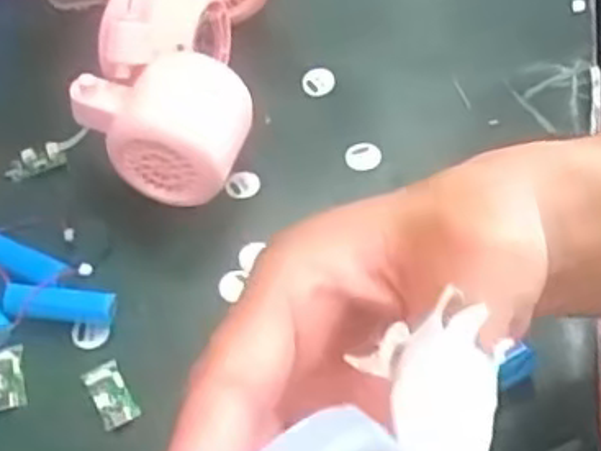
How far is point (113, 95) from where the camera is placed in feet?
1.404

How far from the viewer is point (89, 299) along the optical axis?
1.316ft

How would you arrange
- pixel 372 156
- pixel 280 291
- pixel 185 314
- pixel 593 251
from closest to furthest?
pixel 280 291
pixel 593 251
pixel 185 314
pixel 372 156

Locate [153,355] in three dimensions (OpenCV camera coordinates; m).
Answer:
(-0.063, 0.055, 0.397)

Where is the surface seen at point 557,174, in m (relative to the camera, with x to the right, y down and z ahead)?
(0.078, -0.016, 0.294)

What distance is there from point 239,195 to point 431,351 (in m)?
0.234

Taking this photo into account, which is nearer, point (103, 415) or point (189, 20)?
point (103, 415)

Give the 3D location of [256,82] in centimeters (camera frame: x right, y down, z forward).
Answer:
(-2.3, -7.3, 48.2)

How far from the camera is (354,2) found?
53.3 centimetres

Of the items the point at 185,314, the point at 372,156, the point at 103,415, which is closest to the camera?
the point at 103,415

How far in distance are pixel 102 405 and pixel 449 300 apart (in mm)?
198

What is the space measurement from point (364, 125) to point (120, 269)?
0.463 feet

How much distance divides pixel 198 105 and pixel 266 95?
0.053 meters

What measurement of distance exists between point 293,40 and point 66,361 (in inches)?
8.47

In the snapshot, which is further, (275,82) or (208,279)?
(275,82)

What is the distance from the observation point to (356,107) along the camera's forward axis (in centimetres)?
47.6

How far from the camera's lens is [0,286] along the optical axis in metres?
0.408

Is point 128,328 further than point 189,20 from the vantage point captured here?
No

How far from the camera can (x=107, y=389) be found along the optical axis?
38.1 centimetres

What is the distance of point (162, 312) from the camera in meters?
0.411

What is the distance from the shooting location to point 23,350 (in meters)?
0.395

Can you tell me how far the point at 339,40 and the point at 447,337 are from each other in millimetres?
317

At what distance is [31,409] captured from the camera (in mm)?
379
